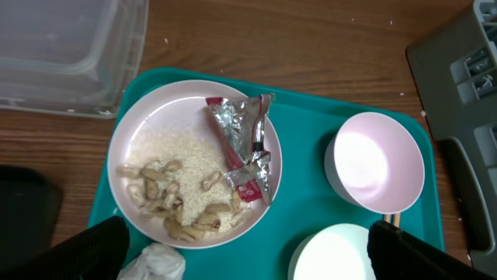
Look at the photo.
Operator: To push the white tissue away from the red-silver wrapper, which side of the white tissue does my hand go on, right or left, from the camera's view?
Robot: Right
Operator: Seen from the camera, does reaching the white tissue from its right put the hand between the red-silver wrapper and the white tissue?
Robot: Yes
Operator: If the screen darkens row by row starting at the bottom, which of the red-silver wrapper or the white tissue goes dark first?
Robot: The white tissue
